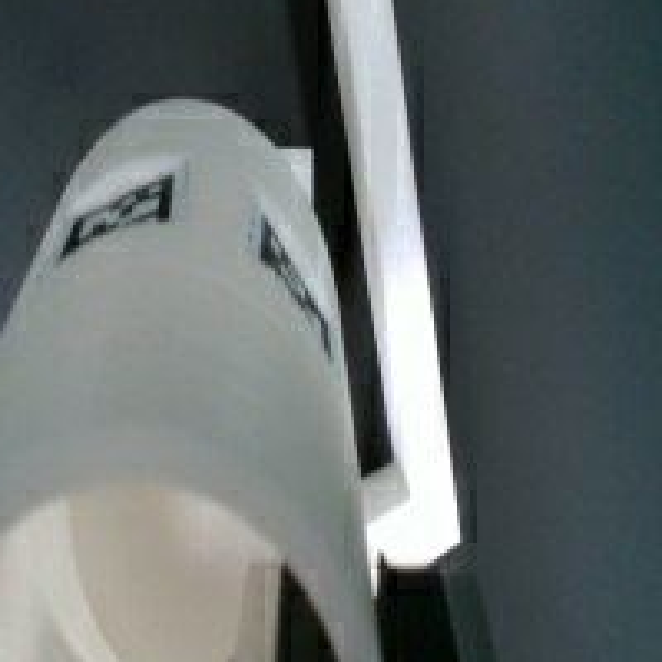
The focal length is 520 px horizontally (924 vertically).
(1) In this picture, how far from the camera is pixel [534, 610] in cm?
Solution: 29.2
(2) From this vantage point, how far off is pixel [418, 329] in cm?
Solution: 23.3
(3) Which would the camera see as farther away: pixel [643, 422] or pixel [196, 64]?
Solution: pixel [643, 422]
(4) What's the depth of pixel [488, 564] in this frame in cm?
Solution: 28.4
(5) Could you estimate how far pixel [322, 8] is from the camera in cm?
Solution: 24.1
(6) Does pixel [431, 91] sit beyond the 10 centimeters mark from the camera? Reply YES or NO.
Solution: YES
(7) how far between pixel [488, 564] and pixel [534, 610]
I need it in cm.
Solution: 3.3
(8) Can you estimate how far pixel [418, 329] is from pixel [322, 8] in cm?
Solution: 9.4
